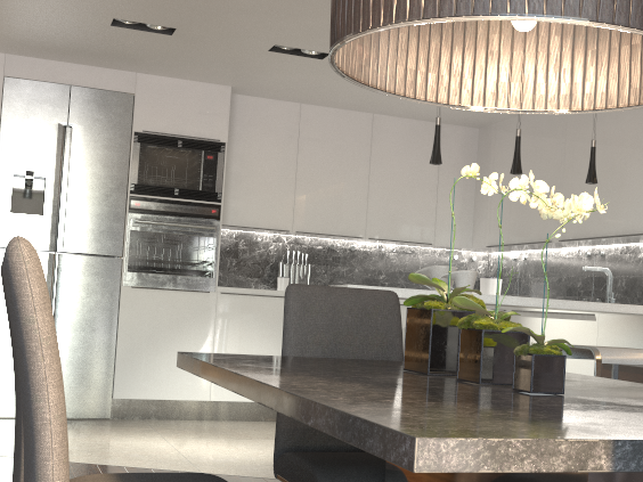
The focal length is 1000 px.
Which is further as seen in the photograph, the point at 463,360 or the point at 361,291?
the point at 361,291

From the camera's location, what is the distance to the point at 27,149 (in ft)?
23.6

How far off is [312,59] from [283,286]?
2057mm

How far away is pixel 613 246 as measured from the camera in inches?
275

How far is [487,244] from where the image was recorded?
8.17 meters

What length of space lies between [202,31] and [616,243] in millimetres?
3109

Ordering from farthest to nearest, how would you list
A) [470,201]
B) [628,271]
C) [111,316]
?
1. [470,201]
2. [111,316]
3. [628,271]

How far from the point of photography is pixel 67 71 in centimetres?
728

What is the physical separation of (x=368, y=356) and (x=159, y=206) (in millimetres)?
4619

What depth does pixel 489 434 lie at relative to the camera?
118 cm

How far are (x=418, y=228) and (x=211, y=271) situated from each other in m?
1.83

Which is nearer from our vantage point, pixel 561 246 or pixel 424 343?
pixel 424 343

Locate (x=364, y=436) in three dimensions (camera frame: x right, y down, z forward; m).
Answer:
(0.05, 0.25, 1.27)

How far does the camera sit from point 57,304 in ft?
23.7

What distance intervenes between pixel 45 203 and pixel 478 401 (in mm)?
5996

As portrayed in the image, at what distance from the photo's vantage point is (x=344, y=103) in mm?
7905

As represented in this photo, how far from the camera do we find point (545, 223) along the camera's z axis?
23.9ft

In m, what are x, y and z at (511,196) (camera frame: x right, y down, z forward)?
(0.40, -0.09, 2.10)

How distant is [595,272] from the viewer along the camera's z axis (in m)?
7.17

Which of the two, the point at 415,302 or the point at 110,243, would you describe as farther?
the point at 110,243

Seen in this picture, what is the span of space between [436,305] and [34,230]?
5407 millimetres

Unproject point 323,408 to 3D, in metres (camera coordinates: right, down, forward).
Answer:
(0.00, 0.24, 1.44)

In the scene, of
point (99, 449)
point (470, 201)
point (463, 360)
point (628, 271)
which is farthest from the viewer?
point (470, 201)
